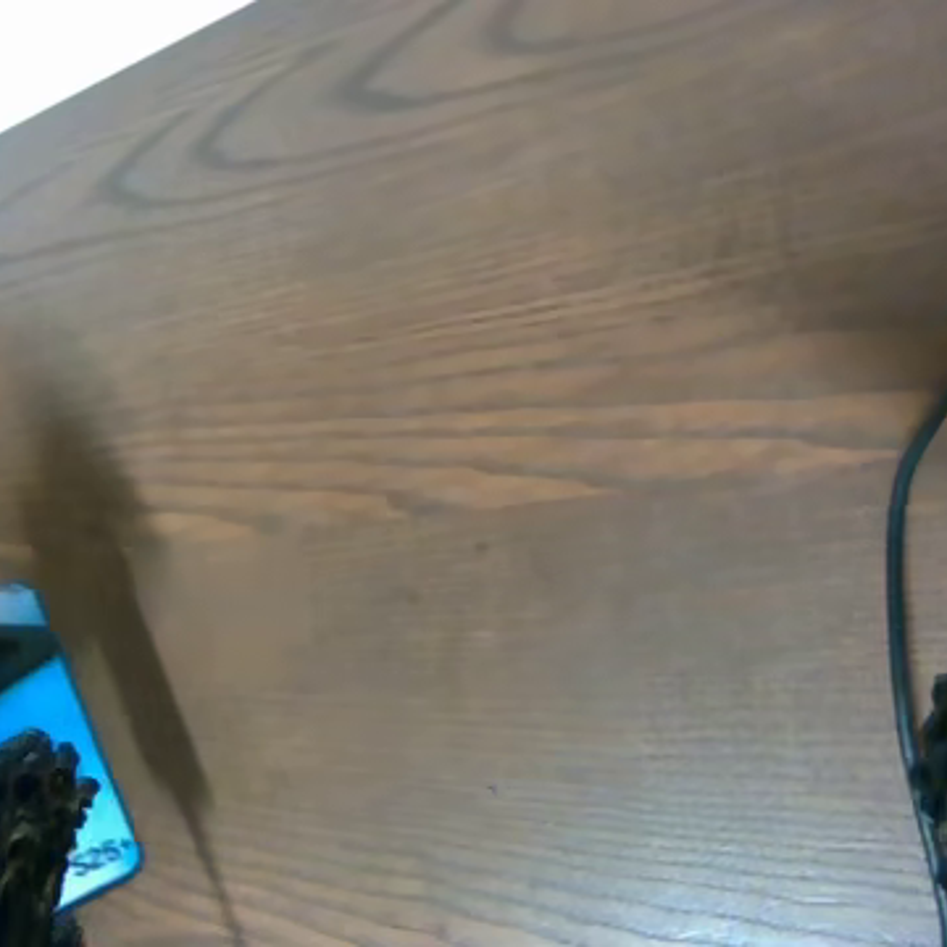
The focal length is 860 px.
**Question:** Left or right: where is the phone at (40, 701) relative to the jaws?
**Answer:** Left

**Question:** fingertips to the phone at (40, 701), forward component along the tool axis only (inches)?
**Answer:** 9.3 in

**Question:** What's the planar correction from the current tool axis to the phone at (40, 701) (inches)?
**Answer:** 7.7 in left; 7.4 in down

